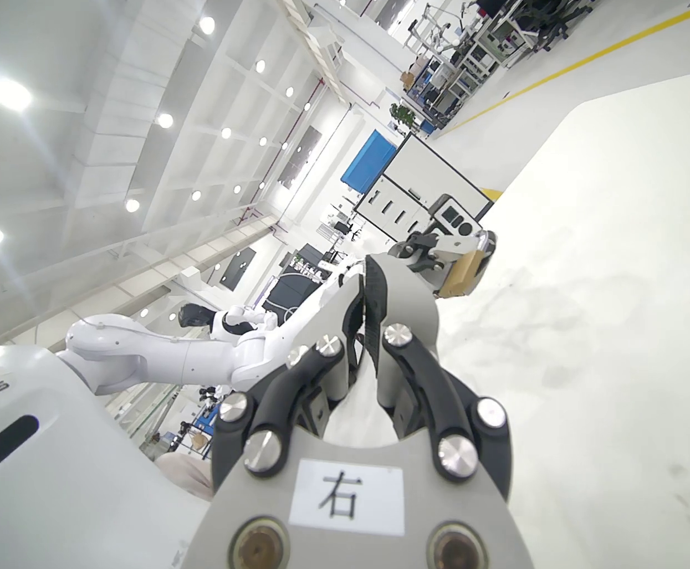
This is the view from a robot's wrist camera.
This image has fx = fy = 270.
Q1. What distance is the spot at (x=379, y=112) from the camera at?
A1. It's roughly 5.06 meters from the lens.

Q2. What distance is the spot at (x=379, y=50) from the camera at?
A2. It's roughly 3.68 meters from the lens.

Q3. What distance is the spot at (x=307, y=63) from the camera at?
A3. It's roughly 4.78 meters from the lens.

Q4. What distance is the spot at (x=148, y=124) from the camera at?
A4. It's roughly 3.11 meters from the lens.

